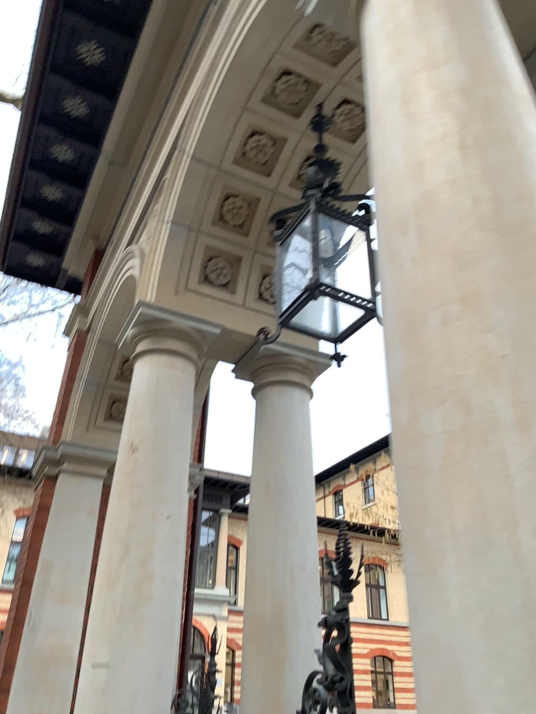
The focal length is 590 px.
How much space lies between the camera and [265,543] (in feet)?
9.62

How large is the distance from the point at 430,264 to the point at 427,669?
0.60 m

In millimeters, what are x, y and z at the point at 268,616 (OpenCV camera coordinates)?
(5, 1244, 2768)

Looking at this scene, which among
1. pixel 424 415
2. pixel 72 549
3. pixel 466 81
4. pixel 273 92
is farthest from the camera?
pixel 72 549

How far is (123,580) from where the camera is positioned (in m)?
2.56

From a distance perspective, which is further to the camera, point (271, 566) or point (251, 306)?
point (251, 306)

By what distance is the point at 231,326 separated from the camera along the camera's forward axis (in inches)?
134

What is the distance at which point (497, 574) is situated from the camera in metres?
0.73

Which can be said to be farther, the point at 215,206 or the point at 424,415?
the point at 215,206

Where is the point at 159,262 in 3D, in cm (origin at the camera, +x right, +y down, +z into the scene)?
(-61, -50, 338)

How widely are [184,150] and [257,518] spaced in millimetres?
2061

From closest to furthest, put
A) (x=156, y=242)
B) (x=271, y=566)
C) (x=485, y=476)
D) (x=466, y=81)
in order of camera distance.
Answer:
1. (x=485, y=476)
2. (x=466, y=81)
3. (x=271, y=566)
4. (x=156, y=242)

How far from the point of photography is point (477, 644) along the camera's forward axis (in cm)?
71

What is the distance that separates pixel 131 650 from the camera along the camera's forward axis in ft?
7.89

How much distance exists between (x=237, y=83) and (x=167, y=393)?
165cm

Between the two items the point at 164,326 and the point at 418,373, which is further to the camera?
the point at 164,326

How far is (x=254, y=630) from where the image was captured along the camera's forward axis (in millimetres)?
2777

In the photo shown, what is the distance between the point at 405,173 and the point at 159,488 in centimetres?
203

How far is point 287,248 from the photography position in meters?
2.72

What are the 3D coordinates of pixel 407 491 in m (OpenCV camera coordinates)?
(0.21, 0.21, 0.88)

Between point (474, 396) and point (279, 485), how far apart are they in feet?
7.62

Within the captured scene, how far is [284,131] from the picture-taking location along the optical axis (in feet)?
10.9

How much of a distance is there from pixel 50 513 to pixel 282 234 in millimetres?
3165
